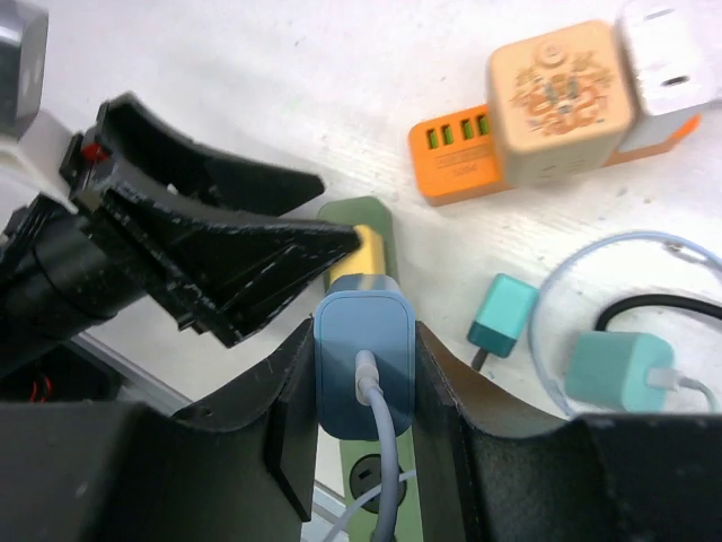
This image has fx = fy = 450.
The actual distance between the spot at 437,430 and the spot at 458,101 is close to 268 mm.
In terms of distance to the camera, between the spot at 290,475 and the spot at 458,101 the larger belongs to the spot at 458,101.
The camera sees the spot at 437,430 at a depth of 87 mm.
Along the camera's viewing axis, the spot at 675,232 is 266 mm out.
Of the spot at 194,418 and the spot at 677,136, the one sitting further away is the spot at 677,136.
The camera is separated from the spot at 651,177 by 270 mm.
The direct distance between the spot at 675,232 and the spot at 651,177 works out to 36 mm.
